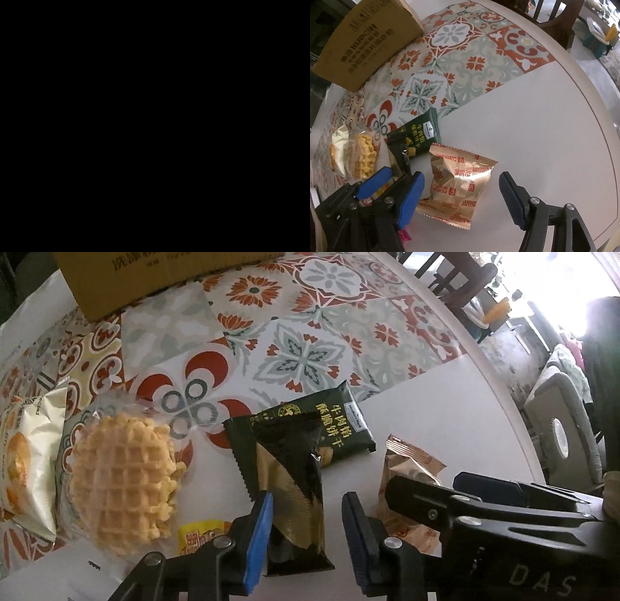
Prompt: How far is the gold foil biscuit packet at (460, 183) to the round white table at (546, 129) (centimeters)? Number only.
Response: 10.7

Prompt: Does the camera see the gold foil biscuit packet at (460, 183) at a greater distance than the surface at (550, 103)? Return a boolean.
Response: False

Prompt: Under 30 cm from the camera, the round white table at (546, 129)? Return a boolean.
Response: True

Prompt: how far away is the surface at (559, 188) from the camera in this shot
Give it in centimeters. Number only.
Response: 10.7

